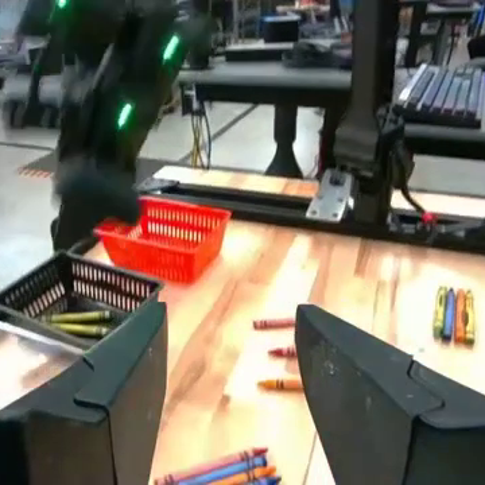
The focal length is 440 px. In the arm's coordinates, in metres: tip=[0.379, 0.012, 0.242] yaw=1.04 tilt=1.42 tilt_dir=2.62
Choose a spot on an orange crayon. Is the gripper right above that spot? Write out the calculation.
Orange crayon: pixel (275, 384)
Going straight down, the gripper lands: below the image
Gap right in the image ≈ 0.057 m
Gap up in the image ≈ 0.206 m
Image right, in the arm's axes = (cos(yaw), sin(yaw)) = (cos(1.04), sin(1.04)) = (0.506, 0.862)
Image up, in the arm's axes = (-sin(yaw), cos(yaw)) = (-0.862, 0.506)
Move = gap right × image right + gap up × image up = 0.057 × (0.506, 0.862) + 0.206 × (-0.862, 0.506) = (-0.149, 0.153) m
Target = tip + move = (0.379, 0.012) + (-0.149, 0.153) = (0.230, 0.165) m
Length of the move = √((-0.149)² + 0.153²) = 0.214 m
Lined up (within 0.02 m)? 0.214 ≥ 0.02, so no
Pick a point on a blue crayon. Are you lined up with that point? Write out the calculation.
Blue crayon: pixel (245, 465)
Going straight down, the gripper lands: below the image
Gap right in the image ≈ 0.021 m
Gap up in the image ≈ 0.126 m
Image right, in the arm's axes = (cos(yaw), sin(yaw)) = (cos(1.04), sin(1.04)) = (0.506, 0.862)
Image up, in the arm's axes = (-sin(yaw), cos(yaw)) = (-0.862, 0.506)
Move = gap right × image right + gap up × image up = 0.021 × (0.506, 0.862) + 0.126 × (-0.862, 0.506) = (-0.098, 0.082) m
Target = tip + move = (0.379, 0.012) + (-0.098, 0.082) = (0.281, 0.094) m
Length of the move = √((-0.098)² + 0.082²) = 0.128 m
Lined up (within 0.02 m)? 0.128 ≥ 0.02, so no
